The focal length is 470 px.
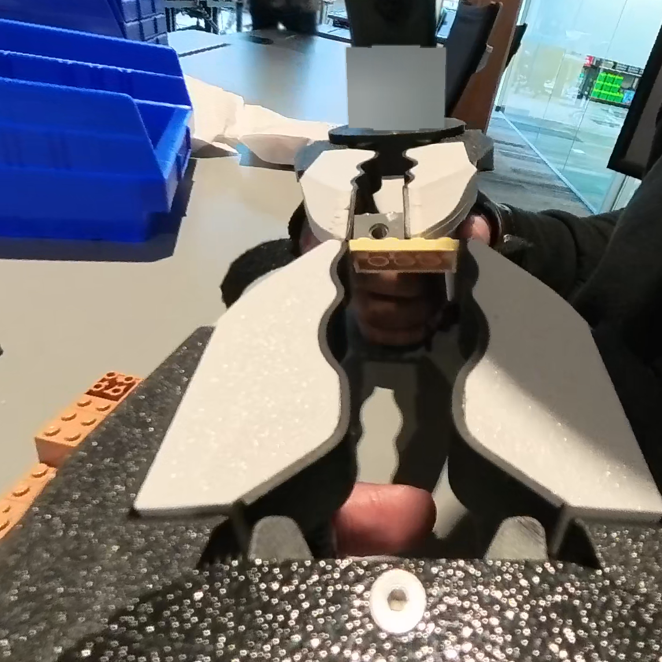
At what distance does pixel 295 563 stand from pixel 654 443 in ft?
0.176

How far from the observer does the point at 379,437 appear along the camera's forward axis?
230 mm

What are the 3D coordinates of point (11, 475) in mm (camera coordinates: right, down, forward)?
(-116, 51, 204)

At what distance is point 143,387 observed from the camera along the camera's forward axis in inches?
3.41

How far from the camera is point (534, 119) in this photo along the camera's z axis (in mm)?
4450

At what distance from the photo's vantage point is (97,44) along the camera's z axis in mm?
428

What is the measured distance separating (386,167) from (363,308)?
74mm

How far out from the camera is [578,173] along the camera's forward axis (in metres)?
3.474

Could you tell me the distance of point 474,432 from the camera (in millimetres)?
71

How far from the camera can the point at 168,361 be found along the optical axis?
0.299 ft

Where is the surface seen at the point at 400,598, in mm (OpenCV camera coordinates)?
(8, 29, 54)

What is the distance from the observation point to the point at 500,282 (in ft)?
0.330

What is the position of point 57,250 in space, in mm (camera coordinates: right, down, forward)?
(-172, -56, 331)

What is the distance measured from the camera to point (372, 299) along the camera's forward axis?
0.802 ft
